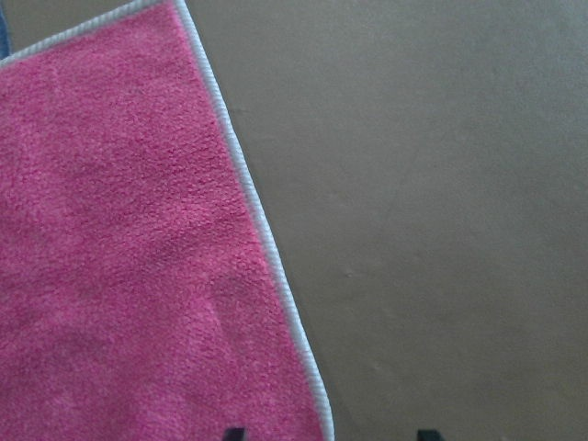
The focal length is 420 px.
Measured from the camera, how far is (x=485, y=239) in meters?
0.18

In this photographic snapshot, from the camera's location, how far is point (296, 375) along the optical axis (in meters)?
0.18

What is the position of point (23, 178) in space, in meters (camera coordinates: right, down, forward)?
(-0.135, -0.020, 0.211)

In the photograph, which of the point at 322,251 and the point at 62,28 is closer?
the point at 322,251

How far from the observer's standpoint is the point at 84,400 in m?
0.19

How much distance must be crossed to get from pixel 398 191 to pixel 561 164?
71 millimetres

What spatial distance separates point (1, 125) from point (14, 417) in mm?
143

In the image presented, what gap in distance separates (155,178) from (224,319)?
0.244 ft

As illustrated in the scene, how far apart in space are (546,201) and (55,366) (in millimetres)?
231

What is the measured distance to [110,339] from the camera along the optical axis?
0.635ft

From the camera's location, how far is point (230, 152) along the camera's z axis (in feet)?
0.66

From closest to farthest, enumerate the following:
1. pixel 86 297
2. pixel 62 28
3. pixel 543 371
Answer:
1. pixel 543 371
2. pixel 86 297
3. pixel 62 28

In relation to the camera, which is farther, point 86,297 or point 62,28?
point 62,28

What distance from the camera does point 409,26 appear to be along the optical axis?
0.665 feet

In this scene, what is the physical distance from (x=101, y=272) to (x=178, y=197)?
5.0cm

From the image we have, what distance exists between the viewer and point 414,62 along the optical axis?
7.87 inches

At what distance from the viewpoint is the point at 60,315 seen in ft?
0.65

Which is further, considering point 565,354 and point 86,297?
point 86,297

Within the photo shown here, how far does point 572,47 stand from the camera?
0.631 feet

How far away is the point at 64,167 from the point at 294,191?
0.376 feet

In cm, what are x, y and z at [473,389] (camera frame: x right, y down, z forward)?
(7.4, 7.1, 17.7)

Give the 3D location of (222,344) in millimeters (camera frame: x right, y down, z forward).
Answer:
(-32, 56, 189)

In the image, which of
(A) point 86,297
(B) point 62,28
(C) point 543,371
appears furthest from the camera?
(B) point 62,28
